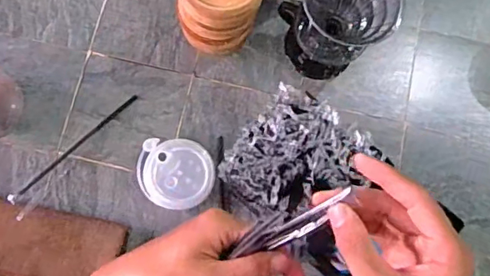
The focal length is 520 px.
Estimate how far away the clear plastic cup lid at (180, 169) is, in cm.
66.2
